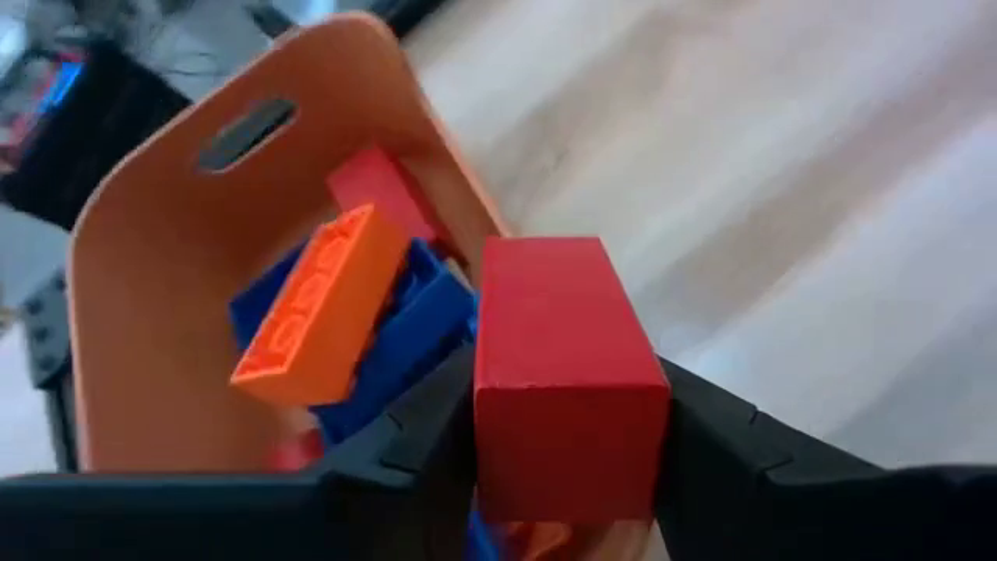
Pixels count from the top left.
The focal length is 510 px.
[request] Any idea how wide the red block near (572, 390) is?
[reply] 1.1 in
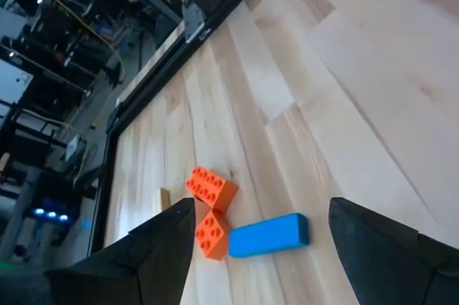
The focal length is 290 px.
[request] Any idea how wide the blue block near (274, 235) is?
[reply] 1.0 in
